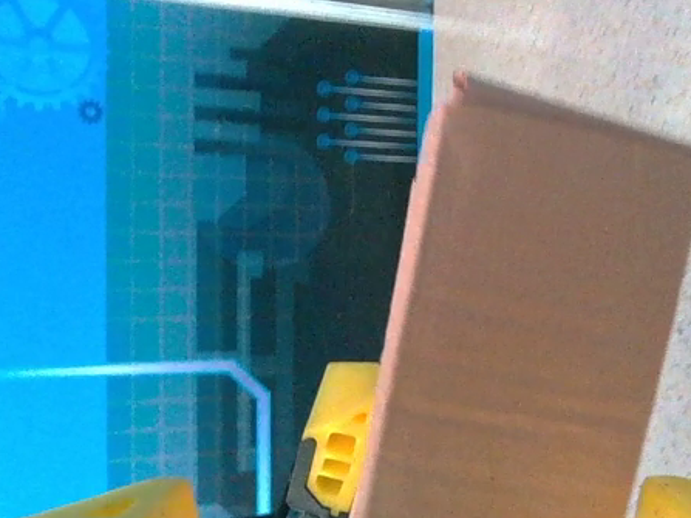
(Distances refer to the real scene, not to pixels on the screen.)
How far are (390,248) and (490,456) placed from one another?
789 millimetres

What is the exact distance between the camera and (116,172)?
808mm

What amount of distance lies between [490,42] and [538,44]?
0.11m

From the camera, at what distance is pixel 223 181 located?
83.3 cm

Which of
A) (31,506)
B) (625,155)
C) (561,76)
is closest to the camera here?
(625,155)

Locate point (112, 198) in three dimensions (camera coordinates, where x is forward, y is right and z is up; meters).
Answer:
(0.807, -0.296, 0.076)

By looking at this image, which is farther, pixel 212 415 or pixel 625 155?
pixel 212 415

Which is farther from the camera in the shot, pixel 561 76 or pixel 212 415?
pixel 212 415

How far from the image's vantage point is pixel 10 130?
0.79 meters

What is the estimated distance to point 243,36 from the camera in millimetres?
838

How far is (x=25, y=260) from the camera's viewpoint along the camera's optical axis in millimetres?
785

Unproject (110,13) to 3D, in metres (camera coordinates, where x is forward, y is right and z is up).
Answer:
(0.809, -0.296, 0.312)

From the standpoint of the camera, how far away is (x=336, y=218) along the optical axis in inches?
33.86

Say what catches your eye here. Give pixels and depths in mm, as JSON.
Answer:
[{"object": "box", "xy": [543, 351], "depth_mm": 85}]

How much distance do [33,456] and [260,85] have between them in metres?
0.56

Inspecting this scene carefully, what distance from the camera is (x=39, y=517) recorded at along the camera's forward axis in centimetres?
8.0

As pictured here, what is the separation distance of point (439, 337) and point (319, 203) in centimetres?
77.6

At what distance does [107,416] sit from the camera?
0.80 meters
